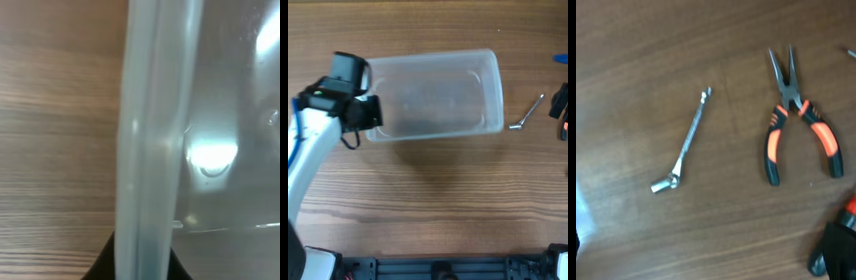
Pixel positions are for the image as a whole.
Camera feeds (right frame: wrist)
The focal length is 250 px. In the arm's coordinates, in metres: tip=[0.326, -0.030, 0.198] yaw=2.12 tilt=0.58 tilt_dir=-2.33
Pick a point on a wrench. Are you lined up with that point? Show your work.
Wrench: at (683, 145)
Where the gripper would land: (728, 190)
Error right in the image ≈ -0.055 m
Error up in the image ≈ 0.055 m
Image right, in the arm's axes = (cos(yaw), sin(yaw)) = (cos(2.12), sin(2.12)) = (-0.522, 0.853)
Image up, in the arm's axes = (-sin(yaw), cos(yaw)) = (-0.853, -0.522)
Move = error right * image right + error up * image up = -0.055 * (-0.522, 0.853) + 0.055 * (-0.853, -0.522) = (-0.018, -0.076) m
New position = tip + move = (0.326, -0.030) + (-0.018, -0.076) = (0.308, -0.106) m
Length of the move = sqrt((-0.018)^2 + (-0.076)^2) = 0.078 m
Lined up (within 0.02 m)? 0.078 >= 0.02, so no
